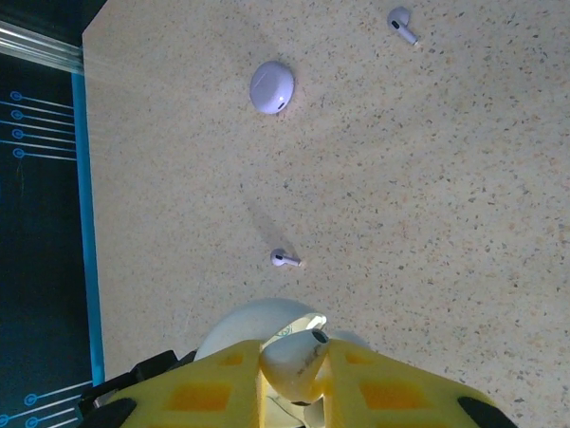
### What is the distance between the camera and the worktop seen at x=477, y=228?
24.7 centimetres.

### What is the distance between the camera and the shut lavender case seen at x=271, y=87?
35.3 centimetres.

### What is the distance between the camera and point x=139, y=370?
16.4 centimetres.

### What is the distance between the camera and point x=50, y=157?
71.7 centimetres.

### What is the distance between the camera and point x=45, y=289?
66.3 centimetres.

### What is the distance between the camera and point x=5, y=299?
61.8 centimetres.

